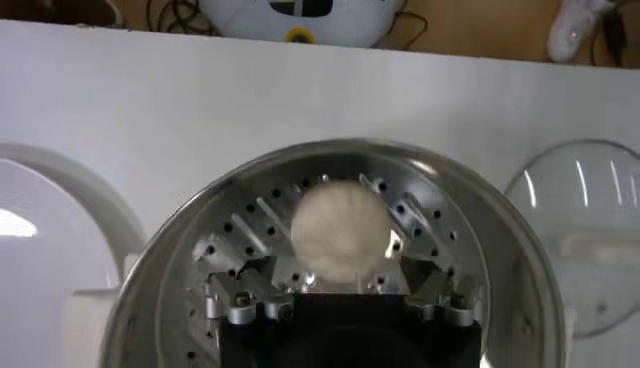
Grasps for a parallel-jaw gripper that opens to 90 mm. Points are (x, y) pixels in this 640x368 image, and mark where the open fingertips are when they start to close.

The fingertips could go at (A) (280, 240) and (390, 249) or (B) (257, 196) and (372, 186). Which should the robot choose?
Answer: A

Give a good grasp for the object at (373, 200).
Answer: [[307, 183], [353, 286]]

